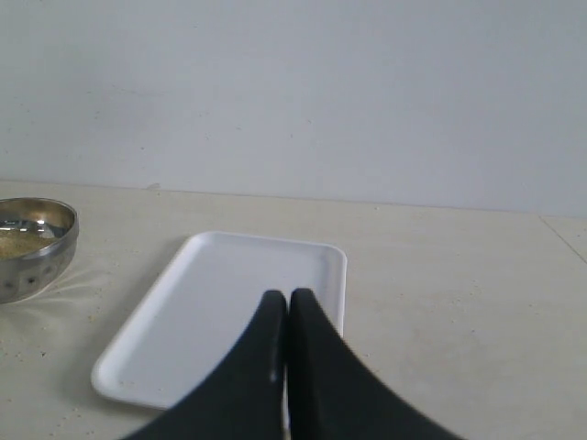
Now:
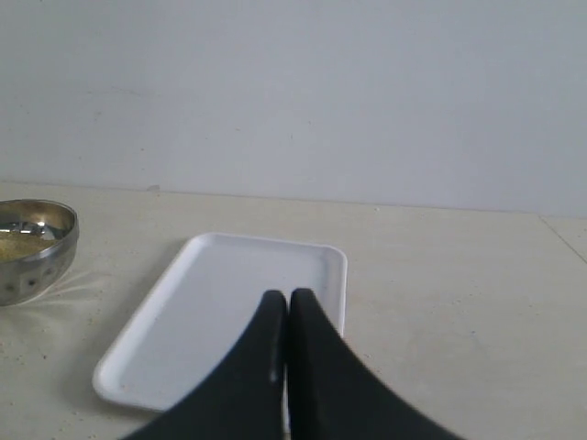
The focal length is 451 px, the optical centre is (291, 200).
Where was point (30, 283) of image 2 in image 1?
[30, 281]
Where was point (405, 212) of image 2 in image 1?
[405, 212]
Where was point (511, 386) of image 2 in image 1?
[510, 385]
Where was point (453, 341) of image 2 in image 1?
[453, 340]
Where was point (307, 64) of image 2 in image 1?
[308, 64]
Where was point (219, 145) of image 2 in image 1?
[219, 144]
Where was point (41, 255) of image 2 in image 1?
[41, 253]
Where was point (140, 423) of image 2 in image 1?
[142, 420]
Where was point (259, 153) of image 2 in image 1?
[259, 152]
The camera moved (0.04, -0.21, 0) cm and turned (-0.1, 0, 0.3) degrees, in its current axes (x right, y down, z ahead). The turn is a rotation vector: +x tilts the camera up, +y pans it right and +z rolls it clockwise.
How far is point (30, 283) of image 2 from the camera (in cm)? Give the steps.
In image 1: (30, 281)
Lens distortion: small
Corrected for the turn = (30, 281) rotated by (0.1, 0, -0.3) degrees = (31, 282)
Shift in x = 31 - 30 = 1 px, too small to triangulate
Depth by eye ≈ 43.1 cm
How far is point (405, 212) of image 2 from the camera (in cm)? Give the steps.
In image 1: (405, 212)
Lens distortion: small
Corrected for the turn = (405, 212) rotated by (0.1, 0, -0.3) degrees = (405, 211)
Shift in y = 211 - 212 = -1 px, too small to triangulate
Depth by eye ≈ 68.8 cm
